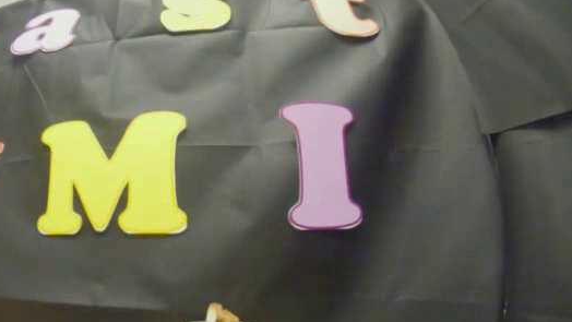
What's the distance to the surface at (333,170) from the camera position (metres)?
About 0.658 m.
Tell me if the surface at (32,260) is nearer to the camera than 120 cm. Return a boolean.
true
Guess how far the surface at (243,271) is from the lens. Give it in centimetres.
63.2 cm or so.
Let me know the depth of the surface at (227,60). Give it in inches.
The depth is 31.0 in.
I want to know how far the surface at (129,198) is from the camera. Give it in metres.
0.661 m from the camera.
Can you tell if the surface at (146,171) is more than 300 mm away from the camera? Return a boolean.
true
